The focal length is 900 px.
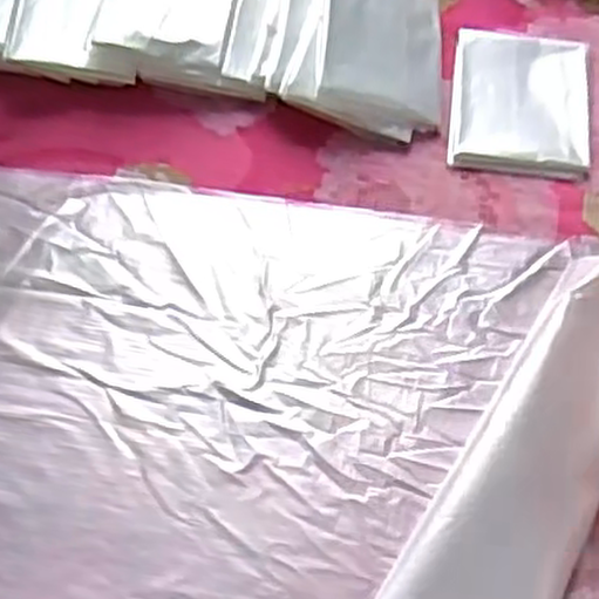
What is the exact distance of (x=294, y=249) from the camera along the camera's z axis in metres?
0.403

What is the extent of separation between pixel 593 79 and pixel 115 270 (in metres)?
0.252

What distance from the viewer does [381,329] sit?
381mm

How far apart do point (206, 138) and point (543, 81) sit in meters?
0.165

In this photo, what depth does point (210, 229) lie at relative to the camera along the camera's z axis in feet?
1.351

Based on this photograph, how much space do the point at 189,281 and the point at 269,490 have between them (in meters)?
0.104

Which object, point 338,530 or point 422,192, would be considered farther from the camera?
point 422,192

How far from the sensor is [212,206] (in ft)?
1.374

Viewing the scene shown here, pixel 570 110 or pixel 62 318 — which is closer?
pixel 62 318

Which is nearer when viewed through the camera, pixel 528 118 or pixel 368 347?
pixel 368 347

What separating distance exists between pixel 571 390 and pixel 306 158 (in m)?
0.168

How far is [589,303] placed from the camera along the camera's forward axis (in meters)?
0.355

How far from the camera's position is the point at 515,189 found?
0.425 metres

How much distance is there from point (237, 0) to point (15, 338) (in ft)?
0.686

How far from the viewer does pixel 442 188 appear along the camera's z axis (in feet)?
1.395

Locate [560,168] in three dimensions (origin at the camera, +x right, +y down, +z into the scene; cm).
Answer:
(12.1, -6.0, 42.9)

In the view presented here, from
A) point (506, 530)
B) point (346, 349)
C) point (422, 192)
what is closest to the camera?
point (506, 530)

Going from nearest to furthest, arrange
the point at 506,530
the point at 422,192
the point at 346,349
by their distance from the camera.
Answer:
1. the point at 506,530
2. the point at 346,349
3. the point at 422,192

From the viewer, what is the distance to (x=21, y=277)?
39.2cm

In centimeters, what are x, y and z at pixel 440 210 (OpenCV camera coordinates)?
(6.4, -4.0, 41.9)

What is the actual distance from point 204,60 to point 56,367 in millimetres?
171

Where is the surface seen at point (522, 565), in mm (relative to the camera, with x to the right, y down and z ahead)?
(79, 94, 317)

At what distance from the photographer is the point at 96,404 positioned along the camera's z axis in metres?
0.363
